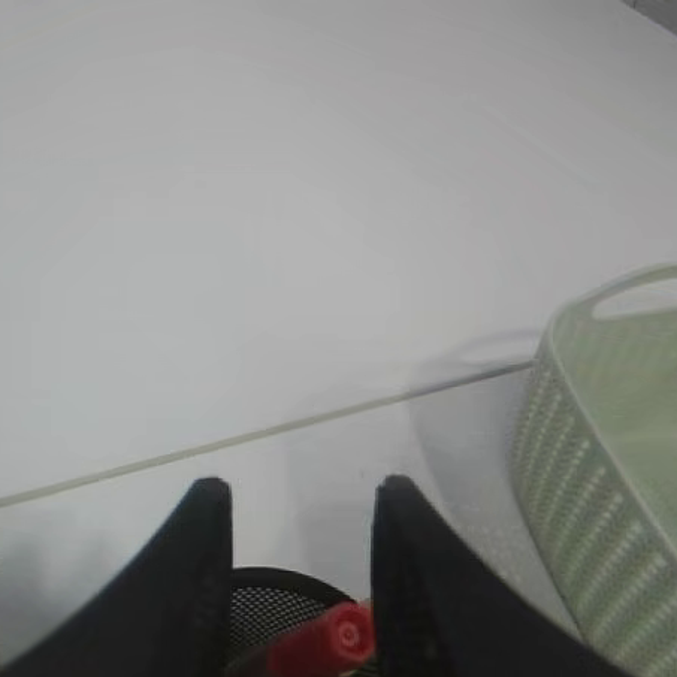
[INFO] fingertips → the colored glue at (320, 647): 54 mm.
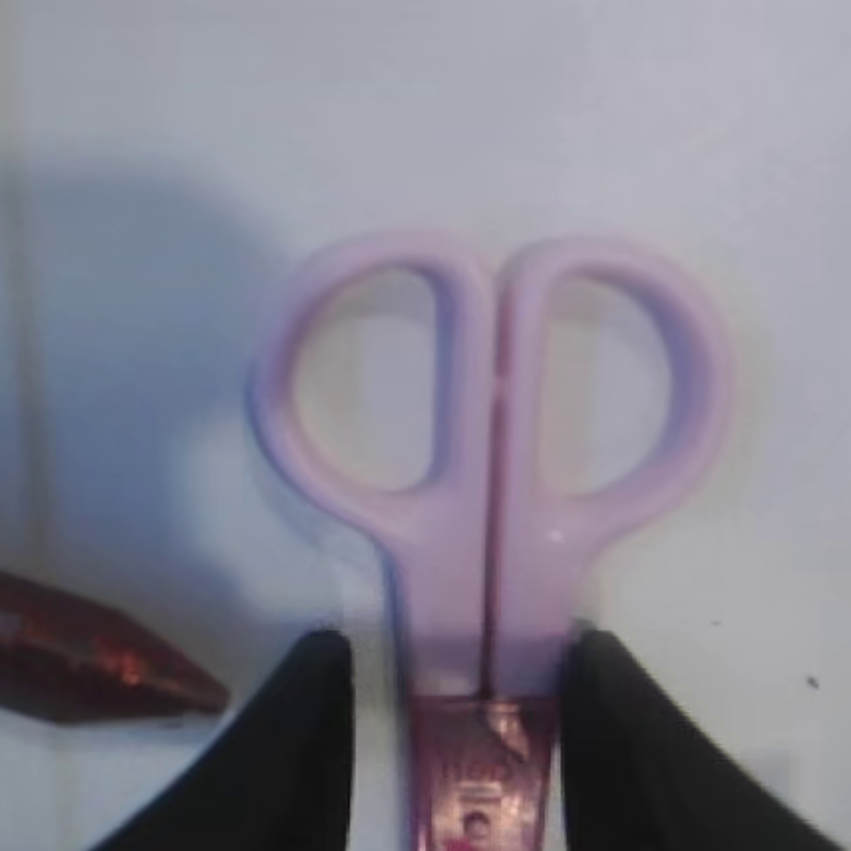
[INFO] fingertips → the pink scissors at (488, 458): 35 mm.
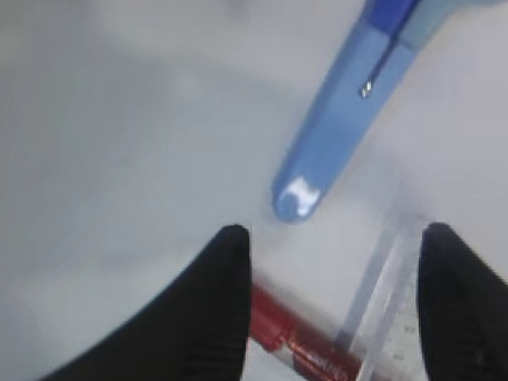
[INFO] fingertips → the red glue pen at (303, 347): 81 mm.
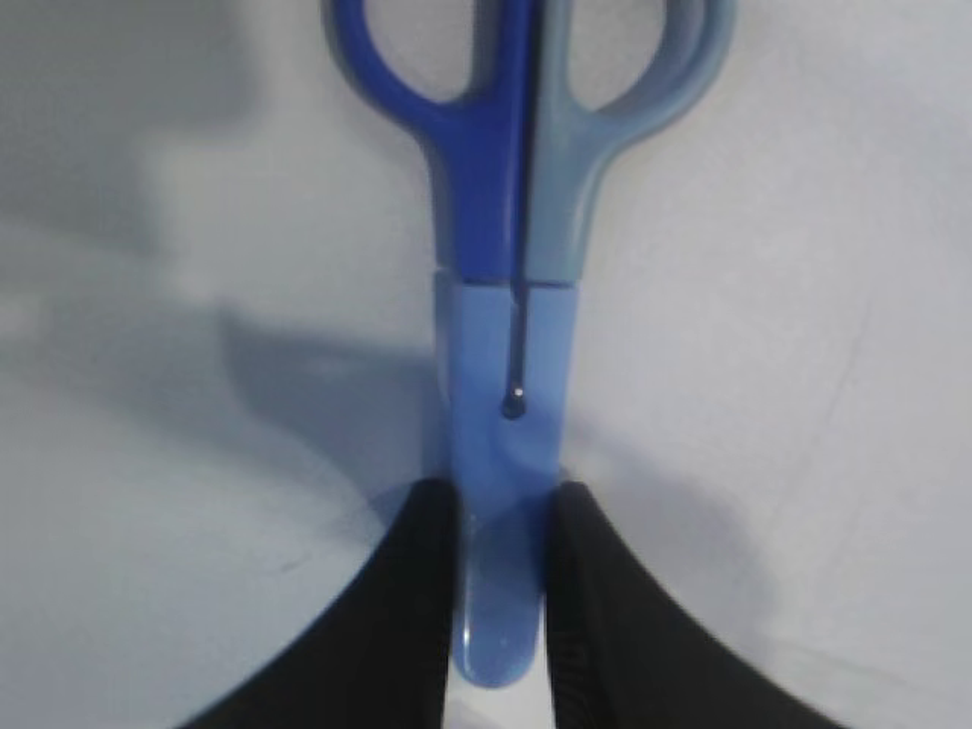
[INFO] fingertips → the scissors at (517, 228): 51 mm.
